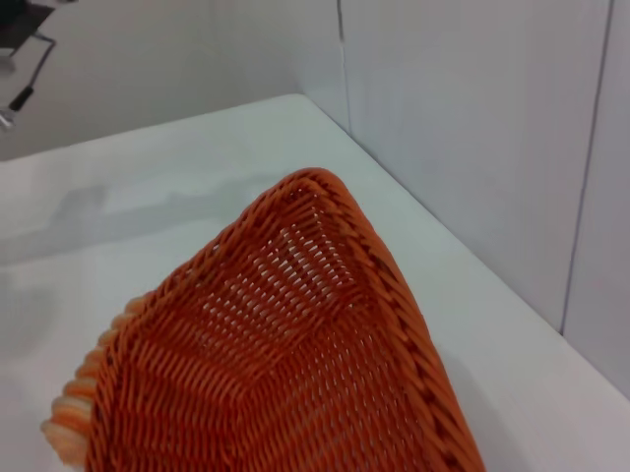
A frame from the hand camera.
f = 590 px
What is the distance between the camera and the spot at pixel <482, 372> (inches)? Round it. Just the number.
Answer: 18
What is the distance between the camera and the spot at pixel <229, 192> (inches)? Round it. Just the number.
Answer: 27
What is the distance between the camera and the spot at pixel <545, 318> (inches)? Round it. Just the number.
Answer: 19
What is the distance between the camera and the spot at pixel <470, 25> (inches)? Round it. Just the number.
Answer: 18
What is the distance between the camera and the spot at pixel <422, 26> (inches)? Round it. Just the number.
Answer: 20
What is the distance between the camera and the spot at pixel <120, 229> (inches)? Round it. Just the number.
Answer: 26
